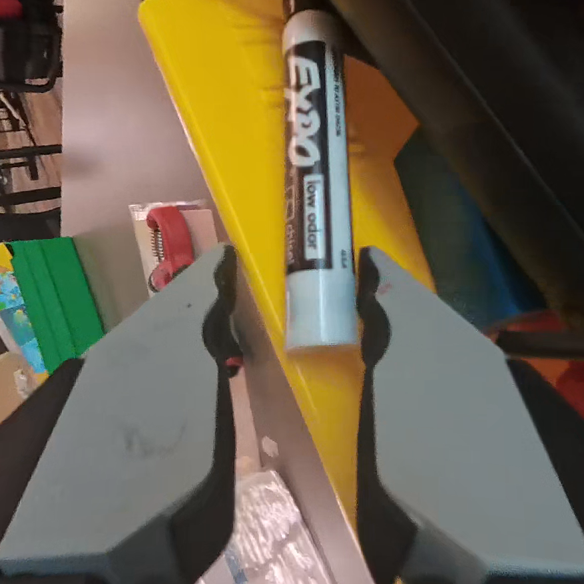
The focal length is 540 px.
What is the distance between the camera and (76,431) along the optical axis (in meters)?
0.080

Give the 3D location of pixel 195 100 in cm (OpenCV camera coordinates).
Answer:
(-2.8, -5.6, 15.8)

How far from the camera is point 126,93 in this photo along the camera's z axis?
0.498 metres

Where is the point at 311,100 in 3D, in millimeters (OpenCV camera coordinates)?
(5, -51, 142)

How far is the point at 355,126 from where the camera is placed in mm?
173

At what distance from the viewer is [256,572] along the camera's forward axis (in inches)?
21.30

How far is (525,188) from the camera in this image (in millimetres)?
105

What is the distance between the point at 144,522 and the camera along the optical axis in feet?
0.219

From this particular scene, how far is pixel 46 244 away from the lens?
2.938 feet

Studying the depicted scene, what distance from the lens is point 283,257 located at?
150 millimetres

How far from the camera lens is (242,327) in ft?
1.350
